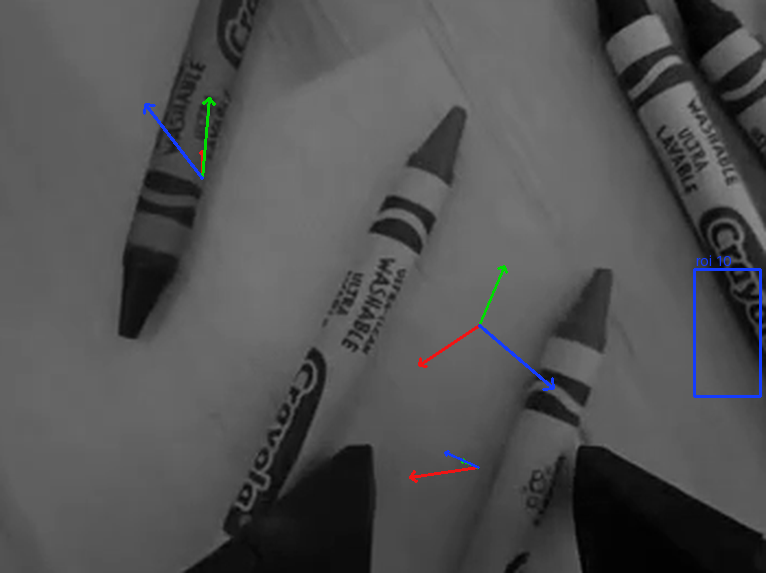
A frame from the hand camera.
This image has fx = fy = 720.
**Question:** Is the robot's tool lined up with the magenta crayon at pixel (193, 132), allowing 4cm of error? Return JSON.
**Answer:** {"result": false}

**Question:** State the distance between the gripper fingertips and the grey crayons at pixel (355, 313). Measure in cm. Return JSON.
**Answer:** {"result_cm": 3.0}

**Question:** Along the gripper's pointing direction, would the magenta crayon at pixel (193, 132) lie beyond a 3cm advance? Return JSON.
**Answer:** {"result": false}

